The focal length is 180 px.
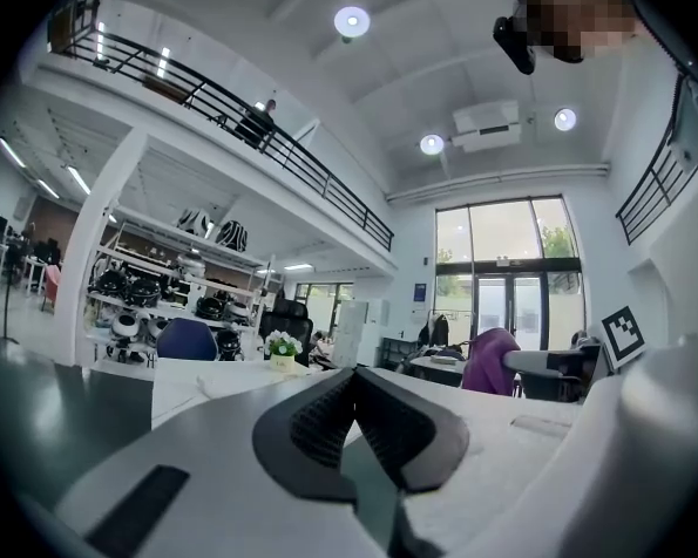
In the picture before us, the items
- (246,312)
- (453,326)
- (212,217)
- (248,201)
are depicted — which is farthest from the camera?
(453,326)

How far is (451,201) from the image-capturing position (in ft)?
13.515

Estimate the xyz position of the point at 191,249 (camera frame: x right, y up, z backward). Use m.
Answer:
(-2.067, 0.391, -1.887)

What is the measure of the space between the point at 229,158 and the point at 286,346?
2.186m

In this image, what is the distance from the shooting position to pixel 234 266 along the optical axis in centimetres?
567.9

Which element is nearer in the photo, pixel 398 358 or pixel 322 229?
pixel 322 229

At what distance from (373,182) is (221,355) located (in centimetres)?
491.3

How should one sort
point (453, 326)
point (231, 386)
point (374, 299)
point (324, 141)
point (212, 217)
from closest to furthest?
point (231, 386), point (212, 217), point (324, 141), point (453, 326), point (374, 299)

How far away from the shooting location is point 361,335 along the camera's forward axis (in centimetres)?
416.4

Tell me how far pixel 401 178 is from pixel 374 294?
3.714m

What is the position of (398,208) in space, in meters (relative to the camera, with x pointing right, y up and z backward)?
(1.471, 2.138, -4.998)

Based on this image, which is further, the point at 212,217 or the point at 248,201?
the point at 212,217

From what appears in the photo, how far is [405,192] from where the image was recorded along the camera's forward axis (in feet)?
14.779

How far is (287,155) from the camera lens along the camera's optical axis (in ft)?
8.252

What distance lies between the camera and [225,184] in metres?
1.790

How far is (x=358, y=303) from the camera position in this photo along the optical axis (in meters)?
4.526

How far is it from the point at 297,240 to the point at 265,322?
275.1 centimetres

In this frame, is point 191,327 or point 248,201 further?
point 248,201

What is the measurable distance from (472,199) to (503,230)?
3.745 feet

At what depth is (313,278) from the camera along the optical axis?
19.588ft

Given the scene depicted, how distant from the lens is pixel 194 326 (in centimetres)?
105.3

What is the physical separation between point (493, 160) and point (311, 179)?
14.779 feet

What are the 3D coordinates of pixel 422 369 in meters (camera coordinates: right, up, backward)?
(0.680, -0.845, -1.463)
